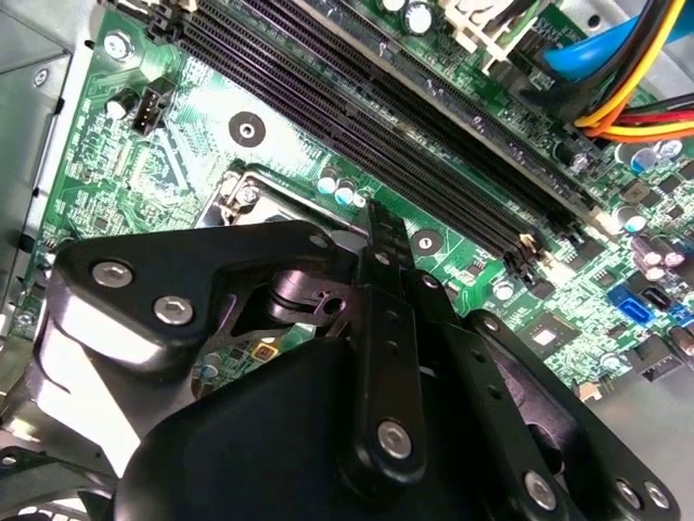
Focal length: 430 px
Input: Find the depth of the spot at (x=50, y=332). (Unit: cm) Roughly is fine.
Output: 7cm
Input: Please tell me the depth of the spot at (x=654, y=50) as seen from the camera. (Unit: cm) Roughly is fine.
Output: 8cm
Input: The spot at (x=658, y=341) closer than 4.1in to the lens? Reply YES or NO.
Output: NO
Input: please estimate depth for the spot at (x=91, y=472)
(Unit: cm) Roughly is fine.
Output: 17cm
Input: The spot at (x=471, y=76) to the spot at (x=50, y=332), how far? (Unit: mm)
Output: 123mm
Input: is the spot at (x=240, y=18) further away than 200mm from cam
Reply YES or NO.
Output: NO
